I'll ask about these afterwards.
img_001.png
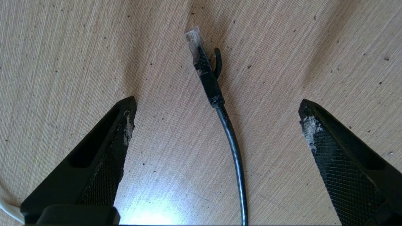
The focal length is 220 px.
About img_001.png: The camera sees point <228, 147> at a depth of 140 mm.
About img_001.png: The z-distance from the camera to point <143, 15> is 107 mm.
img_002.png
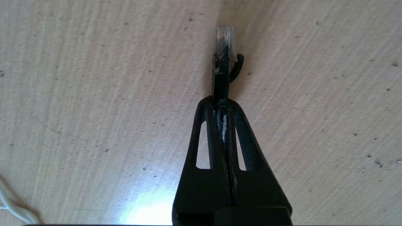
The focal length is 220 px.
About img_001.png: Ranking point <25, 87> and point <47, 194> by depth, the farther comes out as point <25, 87>.
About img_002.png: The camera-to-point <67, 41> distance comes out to 96 mm.
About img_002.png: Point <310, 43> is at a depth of 102 mm.
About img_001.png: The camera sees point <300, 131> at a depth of 137 mm.
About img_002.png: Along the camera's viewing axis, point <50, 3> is 89 mm out.
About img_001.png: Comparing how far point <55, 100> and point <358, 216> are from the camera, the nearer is point <358, 216>.
